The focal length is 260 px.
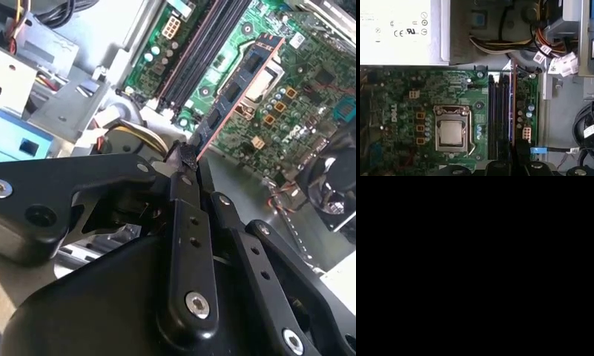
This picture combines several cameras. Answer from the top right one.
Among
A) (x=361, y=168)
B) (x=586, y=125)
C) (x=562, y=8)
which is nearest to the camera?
(x=562, y=8)

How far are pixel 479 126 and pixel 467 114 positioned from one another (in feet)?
0.079

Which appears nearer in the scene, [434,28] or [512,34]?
[434,28]

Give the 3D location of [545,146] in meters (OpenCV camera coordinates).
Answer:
(0.101, 0.086, 0.372)

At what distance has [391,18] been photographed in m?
0.215

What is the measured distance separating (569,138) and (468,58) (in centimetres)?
18.9

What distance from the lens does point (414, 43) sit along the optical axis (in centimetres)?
21.5

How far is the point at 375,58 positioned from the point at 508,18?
200mm

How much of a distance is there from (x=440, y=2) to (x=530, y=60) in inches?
7.28

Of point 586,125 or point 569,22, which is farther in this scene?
point 586,125

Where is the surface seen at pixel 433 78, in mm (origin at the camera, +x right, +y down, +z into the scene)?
(-61, -14, 363)

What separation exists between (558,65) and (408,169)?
268 mm

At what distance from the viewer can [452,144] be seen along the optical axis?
0.368m

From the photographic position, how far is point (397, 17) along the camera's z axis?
0.703ft

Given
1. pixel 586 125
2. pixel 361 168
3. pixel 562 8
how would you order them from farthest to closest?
pixel 586 125
pixel 361 168
pixel 562 8

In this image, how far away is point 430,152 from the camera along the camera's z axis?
14.78 inches

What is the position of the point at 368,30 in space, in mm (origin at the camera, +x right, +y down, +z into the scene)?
(-91, -48, 218)

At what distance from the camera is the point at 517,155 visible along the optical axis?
0.463 feet

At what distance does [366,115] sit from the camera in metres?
0.324

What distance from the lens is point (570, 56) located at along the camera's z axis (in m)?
0.229

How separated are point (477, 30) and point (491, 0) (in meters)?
0.046

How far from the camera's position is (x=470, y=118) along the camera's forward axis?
0.361 metres

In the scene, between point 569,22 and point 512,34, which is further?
point 512,34
